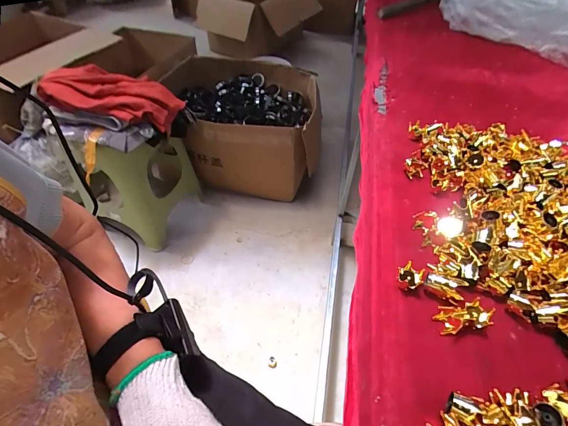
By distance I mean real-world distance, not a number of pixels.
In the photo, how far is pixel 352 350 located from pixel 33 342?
0.338m

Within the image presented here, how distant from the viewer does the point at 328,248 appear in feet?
4.375

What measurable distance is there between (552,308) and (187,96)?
1.480 metres

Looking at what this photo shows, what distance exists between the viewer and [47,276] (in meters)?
0.272

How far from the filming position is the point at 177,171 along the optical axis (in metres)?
1.372

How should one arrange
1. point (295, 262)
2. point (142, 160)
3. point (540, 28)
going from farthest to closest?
1. point (295, 262)
2. point (142, 160)
3. point (540, 28)

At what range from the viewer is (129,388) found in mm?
290

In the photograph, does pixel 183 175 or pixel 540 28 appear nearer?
pixel 540 28

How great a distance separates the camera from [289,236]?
1.370 metres

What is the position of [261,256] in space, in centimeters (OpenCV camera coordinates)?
(-9.0, 17.2, 129.2)

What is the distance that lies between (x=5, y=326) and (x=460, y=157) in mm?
564

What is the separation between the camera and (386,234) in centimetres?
42.9

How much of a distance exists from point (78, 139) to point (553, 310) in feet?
3.610

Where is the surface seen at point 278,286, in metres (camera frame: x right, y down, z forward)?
(-0.019, 0.269, 1.200)

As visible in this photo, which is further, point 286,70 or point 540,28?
point 286,70

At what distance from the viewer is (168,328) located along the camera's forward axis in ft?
1.122

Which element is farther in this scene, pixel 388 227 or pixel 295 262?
pixel 295 262

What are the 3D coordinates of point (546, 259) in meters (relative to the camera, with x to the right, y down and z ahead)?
(0.300, 0.053, 0.373)

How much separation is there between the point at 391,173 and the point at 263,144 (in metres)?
0.809

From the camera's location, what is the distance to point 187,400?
0.286m

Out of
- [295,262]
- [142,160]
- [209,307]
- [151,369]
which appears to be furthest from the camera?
[295,262]

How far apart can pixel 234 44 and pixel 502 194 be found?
1718 millimetres

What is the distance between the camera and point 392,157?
521 mm
